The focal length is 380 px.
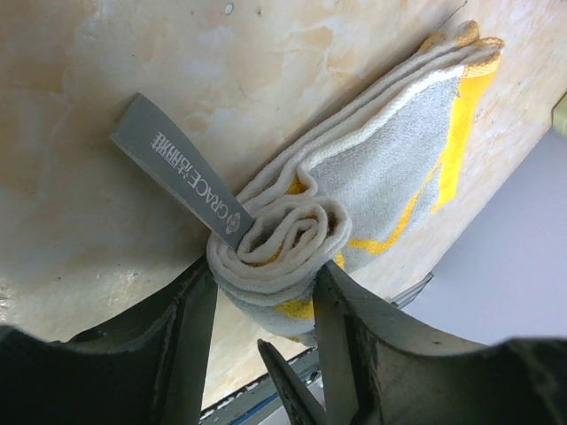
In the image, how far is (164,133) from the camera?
0.304 ft

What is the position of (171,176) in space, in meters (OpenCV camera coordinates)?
(-0.030, -0.009, 0.099)

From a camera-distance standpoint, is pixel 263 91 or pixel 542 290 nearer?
pixel 263 91

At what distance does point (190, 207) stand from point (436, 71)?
0.103 m

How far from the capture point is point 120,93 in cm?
8.0

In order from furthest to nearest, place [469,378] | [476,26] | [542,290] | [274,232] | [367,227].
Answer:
[542,290] → [367,227] → [476,26] → [274,232] → [469,378]

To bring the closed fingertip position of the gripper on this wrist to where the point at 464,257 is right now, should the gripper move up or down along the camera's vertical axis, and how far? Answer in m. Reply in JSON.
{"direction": "down", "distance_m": 0.071}

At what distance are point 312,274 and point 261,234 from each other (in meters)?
0.022

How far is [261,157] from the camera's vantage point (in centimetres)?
13.1

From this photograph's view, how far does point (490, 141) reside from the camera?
1.235ft

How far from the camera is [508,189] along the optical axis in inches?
29.10

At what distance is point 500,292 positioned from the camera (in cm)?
76.0

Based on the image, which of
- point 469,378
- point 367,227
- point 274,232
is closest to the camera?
point 469,378

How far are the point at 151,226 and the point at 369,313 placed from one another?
2.64 inches

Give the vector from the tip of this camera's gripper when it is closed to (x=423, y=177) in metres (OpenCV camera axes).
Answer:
(0.080, -0.037, 0.050)

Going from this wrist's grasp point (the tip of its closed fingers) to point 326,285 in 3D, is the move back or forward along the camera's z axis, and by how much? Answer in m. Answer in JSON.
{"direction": "back", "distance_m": 0.036}

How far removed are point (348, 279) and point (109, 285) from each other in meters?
0.074

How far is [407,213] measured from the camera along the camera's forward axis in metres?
0.219

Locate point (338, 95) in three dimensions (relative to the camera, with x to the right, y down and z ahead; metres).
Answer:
(0.020, -0.043, 0.140)

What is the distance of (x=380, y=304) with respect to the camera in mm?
96

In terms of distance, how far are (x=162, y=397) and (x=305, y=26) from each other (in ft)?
0.321

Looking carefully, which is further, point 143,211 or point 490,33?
point 490,33

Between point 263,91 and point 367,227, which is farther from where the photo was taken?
point 367,227

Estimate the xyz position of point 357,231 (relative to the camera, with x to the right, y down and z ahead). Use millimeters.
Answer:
(36, 9, 189)

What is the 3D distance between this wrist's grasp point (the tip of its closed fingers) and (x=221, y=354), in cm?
10.7

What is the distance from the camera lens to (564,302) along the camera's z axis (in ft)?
2.313

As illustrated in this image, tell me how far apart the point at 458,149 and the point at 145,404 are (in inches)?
7.78
